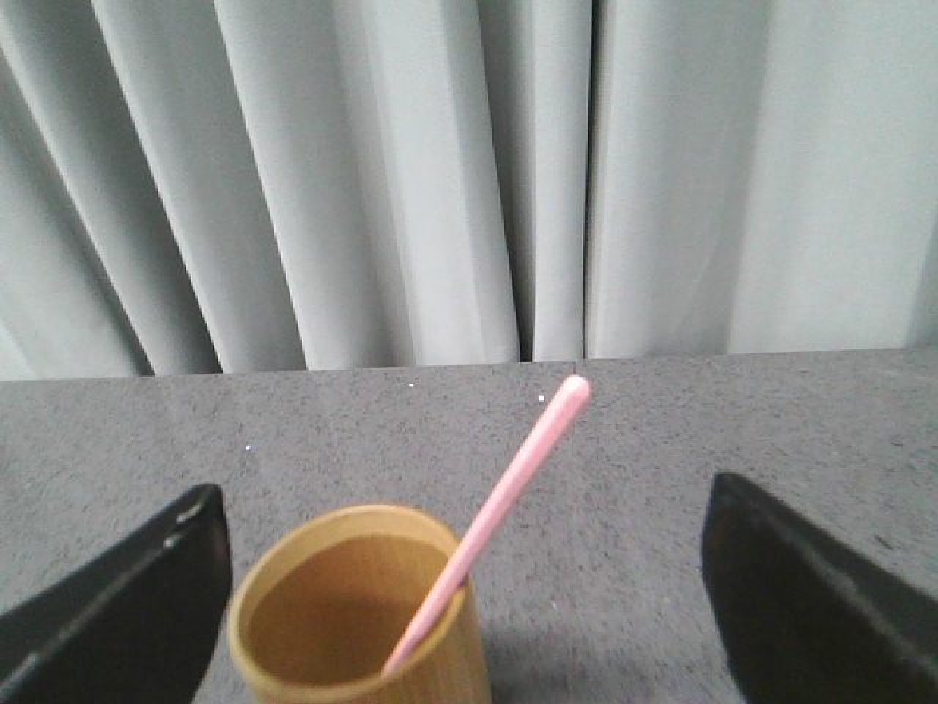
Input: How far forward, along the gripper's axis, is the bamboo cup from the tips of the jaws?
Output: 13.0 cm
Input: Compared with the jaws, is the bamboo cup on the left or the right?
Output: Left
